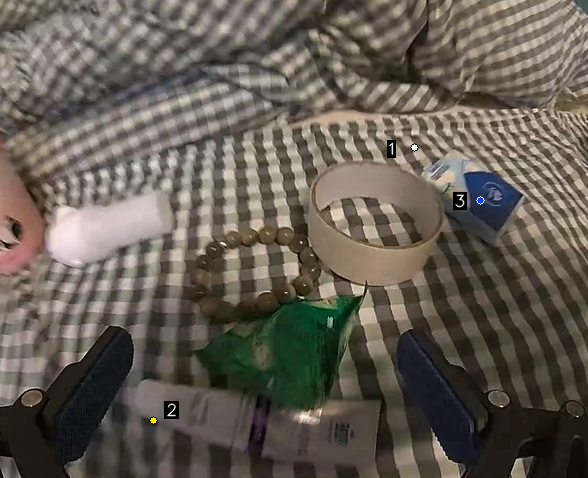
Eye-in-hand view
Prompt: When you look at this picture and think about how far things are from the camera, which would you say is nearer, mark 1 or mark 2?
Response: mark 2

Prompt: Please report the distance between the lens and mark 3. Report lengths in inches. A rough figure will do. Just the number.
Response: 7

